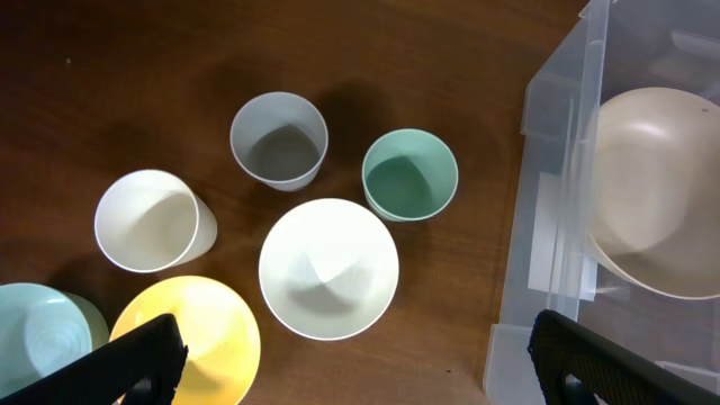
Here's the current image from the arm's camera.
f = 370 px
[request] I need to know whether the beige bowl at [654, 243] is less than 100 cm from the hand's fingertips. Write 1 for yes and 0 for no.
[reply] 1
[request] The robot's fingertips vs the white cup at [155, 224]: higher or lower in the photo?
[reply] Lower
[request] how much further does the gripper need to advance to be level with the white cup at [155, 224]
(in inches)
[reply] 9.0 in
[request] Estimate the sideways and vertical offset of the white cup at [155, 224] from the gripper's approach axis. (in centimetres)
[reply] Left 19.4 cm and down 9.6 cm
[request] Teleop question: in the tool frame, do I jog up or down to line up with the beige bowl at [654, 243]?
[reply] Down
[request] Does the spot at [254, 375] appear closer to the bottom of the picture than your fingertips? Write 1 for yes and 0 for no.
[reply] 1
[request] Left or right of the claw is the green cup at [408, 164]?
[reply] Right
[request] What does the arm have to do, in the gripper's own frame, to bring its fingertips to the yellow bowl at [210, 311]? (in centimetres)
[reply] Left 14.0 cm, down 16.7 cm and forward 19.0 cm
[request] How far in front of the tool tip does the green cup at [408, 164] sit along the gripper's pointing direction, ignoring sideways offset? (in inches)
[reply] 10.8 in
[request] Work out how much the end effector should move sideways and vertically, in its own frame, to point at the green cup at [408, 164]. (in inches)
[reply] Right 1.9 in and down 2.1 in
